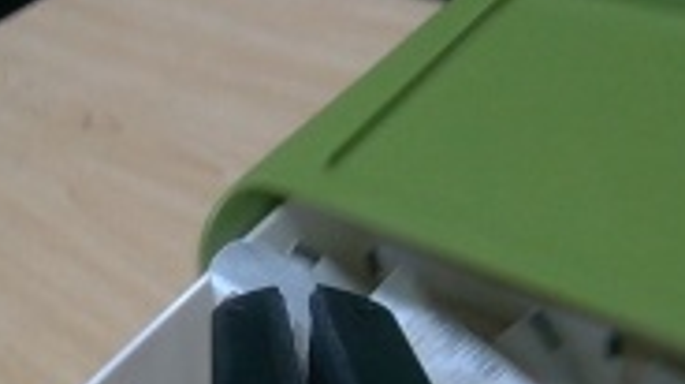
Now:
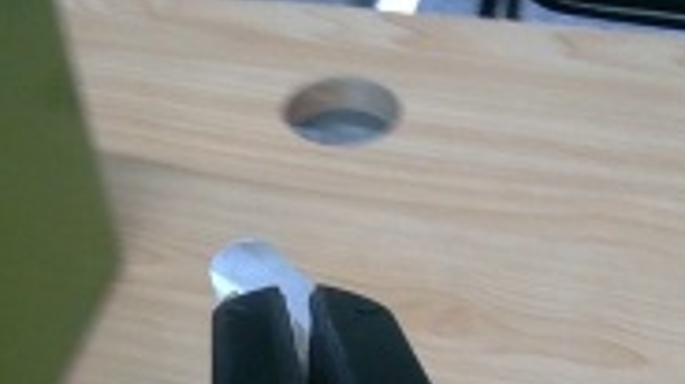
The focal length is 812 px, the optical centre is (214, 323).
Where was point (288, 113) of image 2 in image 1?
out of view
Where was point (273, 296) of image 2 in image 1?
on the gripper
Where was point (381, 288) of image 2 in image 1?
out of view
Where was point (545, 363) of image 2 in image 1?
out of view
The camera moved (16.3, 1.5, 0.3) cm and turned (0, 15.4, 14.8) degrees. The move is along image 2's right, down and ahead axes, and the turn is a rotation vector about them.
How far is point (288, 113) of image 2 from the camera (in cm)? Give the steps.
In image 1: out of view, so can't triangulate
Estimated depth ≈ 35.3 cm
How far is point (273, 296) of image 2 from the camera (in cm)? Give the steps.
In image 1: it moves with the camera, so can't triangulate
Estimated depth ≈ 10.7 cm
